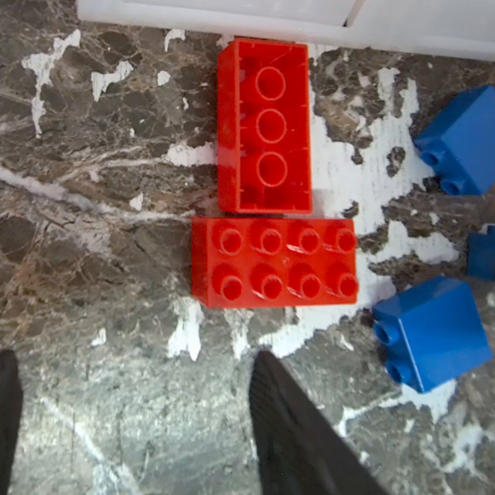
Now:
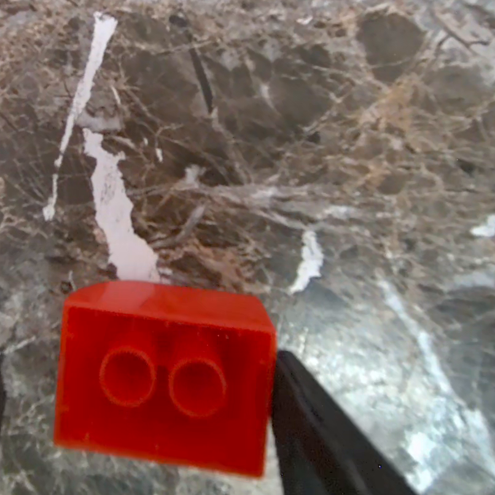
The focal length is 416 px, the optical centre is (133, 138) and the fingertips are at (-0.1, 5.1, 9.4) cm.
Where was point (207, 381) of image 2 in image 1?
out of view
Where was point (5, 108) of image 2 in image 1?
out of view
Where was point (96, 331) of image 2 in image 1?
out of view
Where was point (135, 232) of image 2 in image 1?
out of view
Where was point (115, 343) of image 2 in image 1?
out of view
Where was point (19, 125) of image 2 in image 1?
out of view
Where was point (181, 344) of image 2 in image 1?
out of view
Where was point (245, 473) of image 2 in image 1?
out of view
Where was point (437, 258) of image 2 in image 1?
[75, 369]
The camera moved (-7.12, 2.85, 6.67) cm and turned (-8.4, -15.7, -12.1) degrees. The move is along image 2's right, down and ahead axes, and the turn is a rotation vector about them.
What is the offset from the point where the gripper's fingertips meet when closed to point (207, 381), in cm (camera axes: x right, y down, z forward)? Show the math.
Match in image 1: out of view, so can't triangulate
Estimated depth ≈ 9.1 cm
Right of the camera ≈ 1.6 cm
Down from the camera ≈ 5.0 cm
From the fingertips = (right, down, depth) - fingertips = (1.6, 5.0, 9.1) - (-0.1, 5.1, 9.4) = (1.7, -0.1, -0.3) cm
Between the fingers? yes
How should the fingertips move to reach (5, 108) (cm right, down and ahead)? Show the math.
Match in image 1: out of view, so can't triangulate
Estimated depth ≈ 11.8 cm
Right of the camera = (x - centre x) × depth / focal length = (5 - 133) × 11.8 / 416 = -3.6 cm
Down from the camera = (y - centre y) × depth / focal length = (108 - 138) × 11.8 / 416 = -0.9 cm
From the fingertips = (right, down, depth) - fingertips = (-3.6, -0.9, 11.8) - (-0.1, 5.1, 9.4) = (-3.5, -6.0, 2.4) cm
Between the fingers? no
